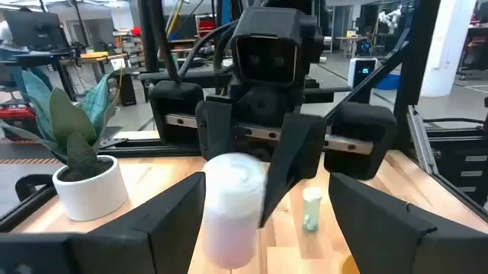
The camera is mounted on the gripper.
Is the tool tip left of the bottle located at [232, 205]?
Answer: no
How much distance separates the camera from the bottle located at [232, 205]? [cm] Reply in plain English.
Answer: The camera's distance to the bottle located at [232, 205] comes out to 11.3 centimeters.
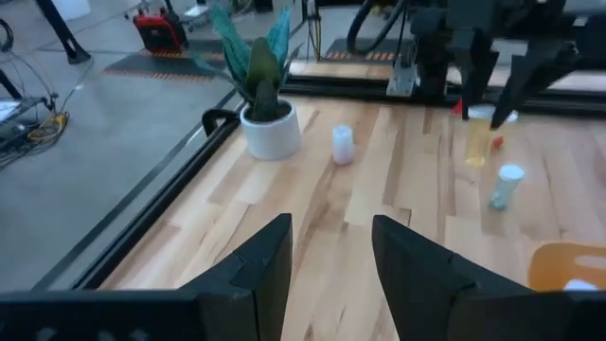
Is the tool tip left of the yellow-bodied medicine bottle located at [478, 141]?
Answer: yes
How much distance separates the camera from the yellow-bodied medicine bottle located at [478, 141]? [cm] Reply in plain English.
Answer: The camera's distance to the yellow-bodied medicine bottle located at [478, 141] comes out to 32.8 centimeters.
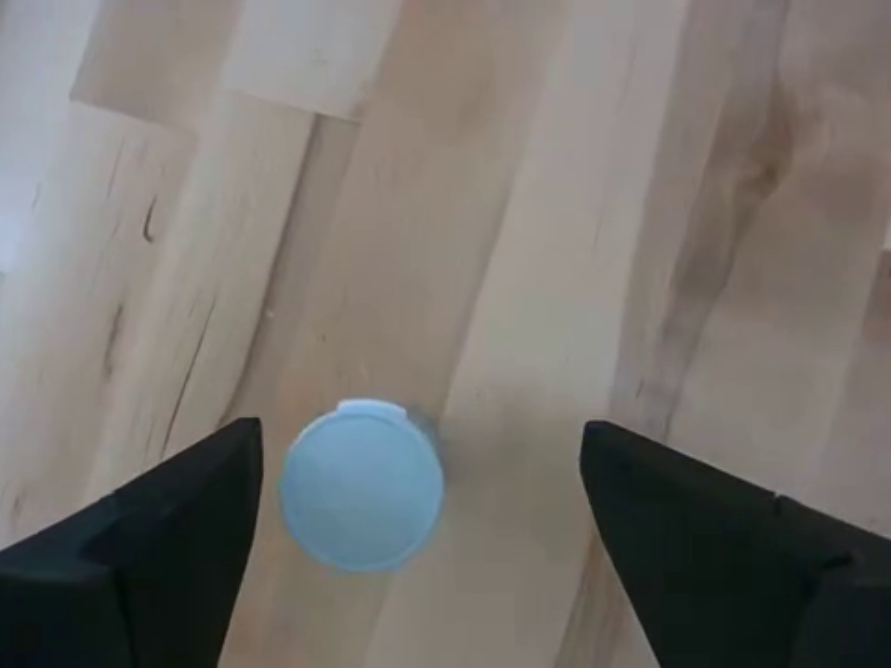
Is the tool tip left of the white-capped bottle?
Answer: no
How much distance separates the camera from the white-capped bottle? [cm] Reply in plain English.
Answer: The camera's distance to the white-capped bottle comes out to 9.3 centimeters.
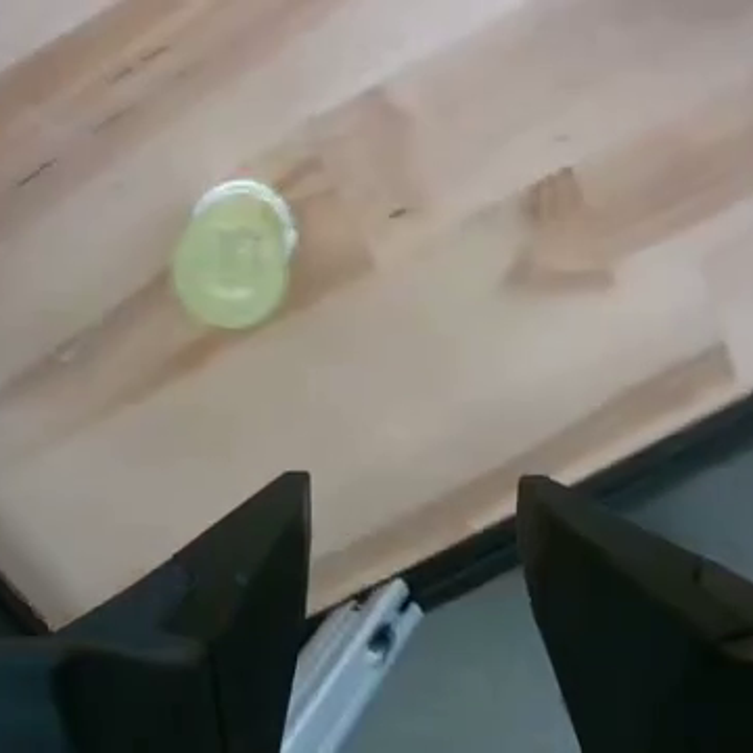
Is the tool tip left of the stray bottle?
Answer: no
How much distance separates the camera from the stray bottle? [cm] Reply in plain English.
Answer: The camera's distance to the stray bottle comes out to 19.0 centimeters.
